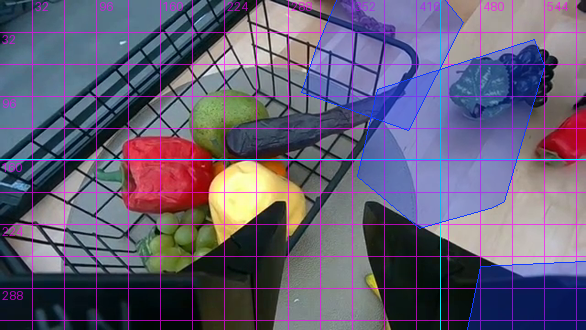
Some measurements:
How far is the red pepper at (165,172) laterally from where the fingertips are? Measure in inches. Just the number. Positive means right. -4.8
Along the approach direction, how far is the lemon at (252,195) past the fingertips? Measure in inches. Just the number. 3.5
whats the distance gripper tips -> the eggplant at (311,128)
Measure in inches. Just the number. 6.9
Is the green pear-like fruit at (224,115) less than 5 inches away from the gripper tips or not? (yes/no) no
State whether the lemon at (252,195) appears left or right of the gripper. left
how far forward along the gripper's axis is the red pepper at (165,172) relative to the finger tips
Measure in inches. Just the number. 5.5
